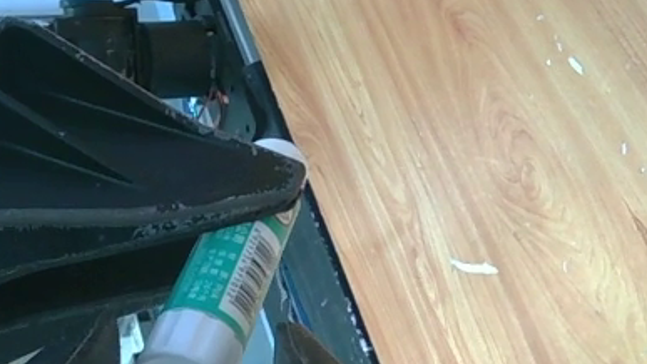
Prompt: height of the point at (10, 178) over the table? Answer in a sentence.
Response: Measured up from the table, the point at (10, 178) is at 215 millimeters.

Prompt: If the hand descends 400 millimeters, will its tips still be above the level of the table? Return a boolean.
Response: False.

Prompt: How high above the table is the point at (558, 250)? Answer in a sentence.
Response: The point at (558, 250) is 0 millimeters above the table.

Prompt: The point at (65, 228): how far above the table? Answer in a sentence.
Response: The point at (65, 228) is 207 millimeters above the table.

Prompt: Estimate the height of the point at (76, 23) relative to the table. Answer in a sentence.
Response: Measured up from the table, the point at (76, 23) is at 125 millimeters.

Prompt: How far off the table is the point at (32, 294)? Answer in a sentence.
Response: Relative to the table, the height of the point at (32, 294) is 213 millimeters.

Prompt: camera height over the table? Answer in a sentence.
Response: The camera is 228 millimeters above the table.

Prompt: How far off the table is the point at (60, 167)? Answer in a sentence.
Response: Measured up from the table, the point at (60, 167) is at 204 millimeters.

